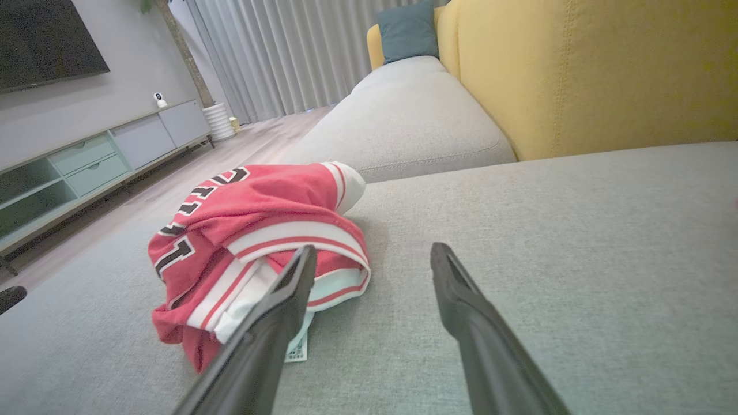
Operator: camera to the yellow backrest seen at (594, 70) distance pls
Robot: 38.4 cm
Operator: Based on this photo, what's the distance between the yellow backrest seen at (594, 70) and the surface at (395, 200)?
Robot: 34.7 cm
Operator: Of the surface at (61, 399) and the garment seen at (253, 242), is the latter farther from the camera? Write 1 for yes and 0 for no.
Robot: 0
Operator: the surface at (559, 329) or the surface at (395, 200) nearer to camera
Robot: The surface at (559, 329)
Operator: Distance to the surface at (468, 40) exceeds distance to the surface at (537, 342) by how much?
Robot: 86.9 cm
